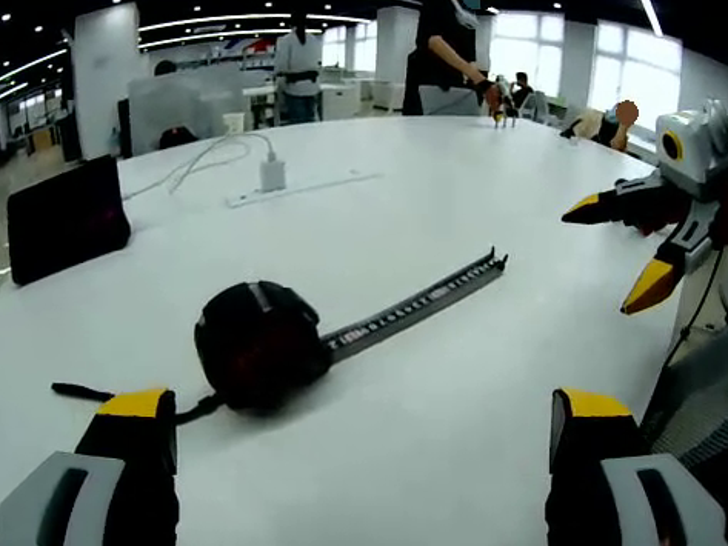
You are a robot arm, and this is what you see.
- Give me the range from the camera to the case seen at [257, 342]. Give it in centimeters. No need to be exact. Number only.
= 18
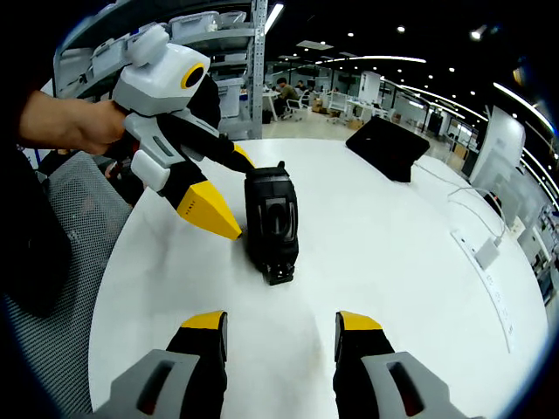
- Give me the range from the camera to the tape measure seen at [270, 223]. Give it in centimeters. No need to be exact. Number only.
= 16
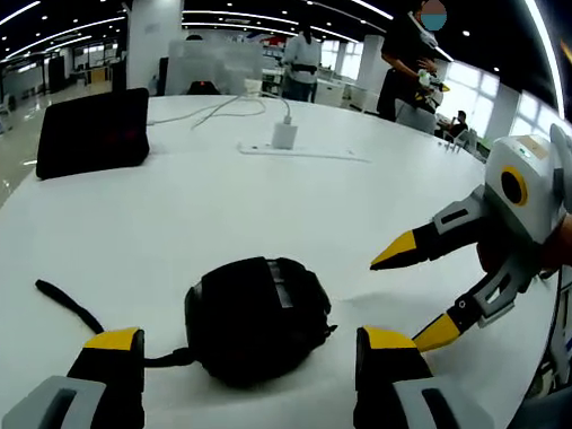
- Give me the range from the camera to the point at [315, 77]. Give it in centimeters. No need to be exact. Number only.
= 262
